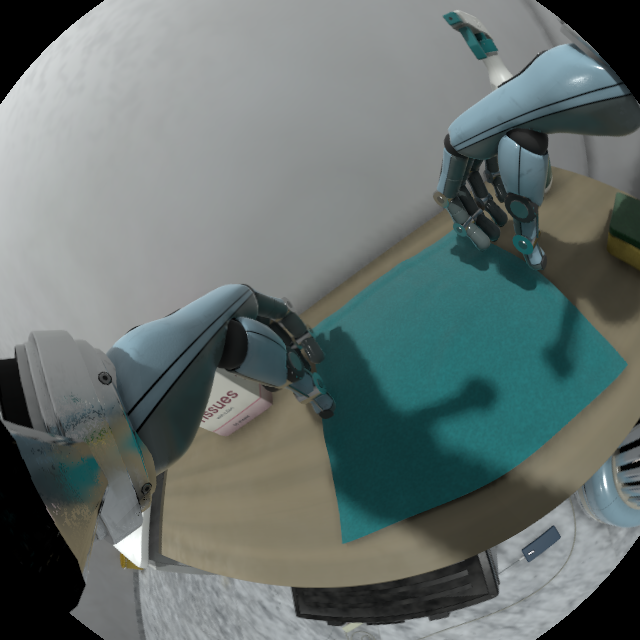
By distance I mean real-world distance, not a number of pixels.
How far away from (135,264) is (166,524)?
18.78 inches

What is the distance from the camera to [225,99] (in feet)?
0.584

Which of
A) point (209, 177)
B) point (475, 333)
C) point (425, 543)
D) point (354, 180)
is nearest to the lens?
point (425, 543)

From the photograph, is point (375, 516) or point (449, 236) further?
point (449, 236)

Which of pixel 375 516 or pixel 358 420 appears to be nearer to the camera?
pixel 375 516

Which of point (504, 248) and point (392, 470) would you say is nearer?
point (392, 470)

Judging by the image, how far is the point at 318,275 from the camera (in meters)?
0.353

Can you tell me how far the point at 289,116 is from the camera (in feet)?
0.688

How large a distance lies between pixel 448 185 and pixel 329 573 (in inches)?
12.85

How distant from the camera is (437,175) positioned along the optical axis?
0.913 ft

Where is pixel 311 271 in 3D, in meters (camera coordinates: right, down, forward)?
(-0.013, -0.073, 0.347)

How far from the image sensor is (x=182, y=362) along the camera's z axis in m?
0.062

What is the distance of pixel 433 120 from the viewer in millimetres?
223

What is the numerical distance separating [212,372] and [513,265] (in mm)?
268

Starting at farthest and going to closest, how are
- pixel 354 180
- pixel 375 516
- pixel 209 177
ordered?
1. pixel 354 180
2. pixel 209 177
3. pixel 375 516

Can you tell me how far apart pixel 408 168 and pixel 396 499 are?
0.386 meters

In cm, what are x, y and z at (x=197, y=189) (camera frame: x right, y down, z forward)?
(-16.1, -17.2, 24.3)

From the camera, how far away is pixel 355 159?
0.257 meters

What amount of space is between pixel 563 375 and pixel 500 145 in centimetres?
15.8

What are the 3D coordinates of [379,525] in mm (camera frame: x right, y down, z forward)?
(44, 153, 122)

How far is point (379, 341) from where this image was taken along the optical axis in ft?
0.790

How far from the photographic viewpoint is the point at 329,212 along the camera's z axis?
11.71 inches

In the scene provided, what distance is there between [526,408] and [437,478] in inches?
3.20
